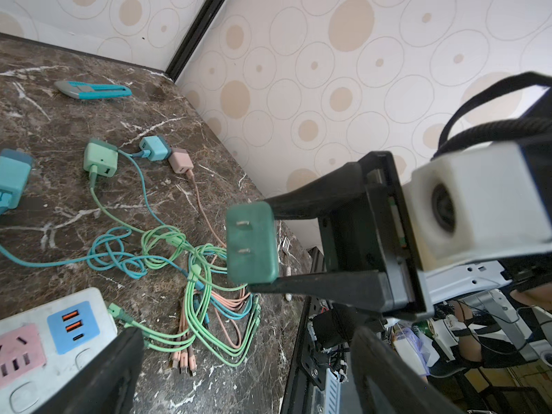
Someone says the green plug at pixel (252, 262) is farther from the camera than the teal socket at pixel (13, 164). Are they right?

no

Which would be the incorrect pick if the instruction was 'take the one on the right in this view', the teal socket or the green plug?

the teal socket

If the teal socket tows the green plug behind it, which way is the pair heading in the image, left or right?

left

